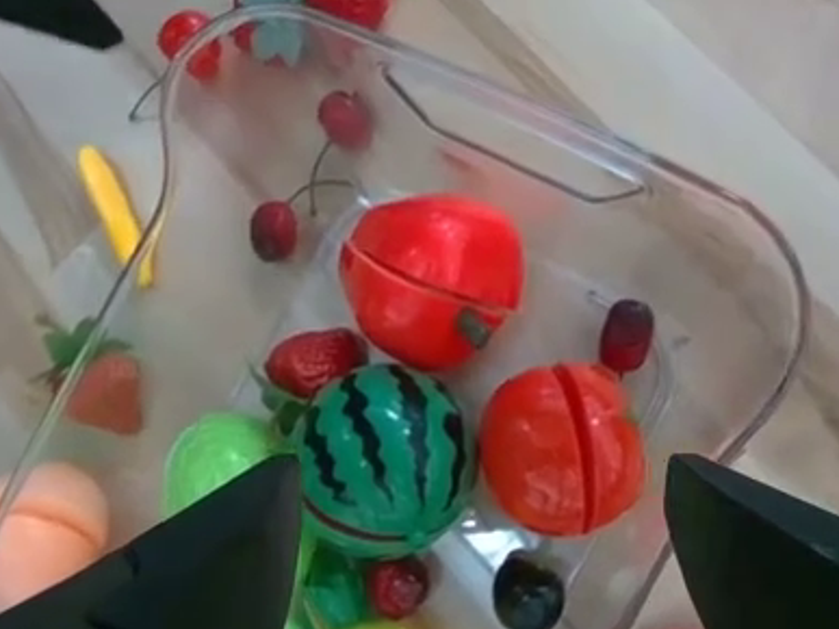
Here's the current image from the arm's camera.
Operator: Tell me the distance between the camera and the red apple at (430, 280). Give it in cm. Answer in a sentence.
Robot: Relative to the camera, the red apple at (430, 280) sits at a depth of 21.8 cm.
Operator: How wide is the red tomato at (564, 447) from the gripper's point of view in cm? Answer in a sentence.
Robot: The breadth of the red tomato at (564, 447) is about 4.8 cm.
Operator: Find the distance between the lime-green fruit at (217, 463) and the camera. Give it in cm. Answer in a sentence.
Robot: From where the picture was taken, the lime-green fruit at (217, 463) is about 23.2 cm away.
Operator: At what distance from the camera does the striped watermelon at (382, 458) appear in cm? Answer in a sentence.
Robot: The camera sees the striped watermelon at (382, 458) at a depth of 20.7 cm.
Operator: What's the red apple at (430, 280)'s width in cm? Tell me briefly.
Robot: For the red apple at (430, 280), the width is 5.8 cm.
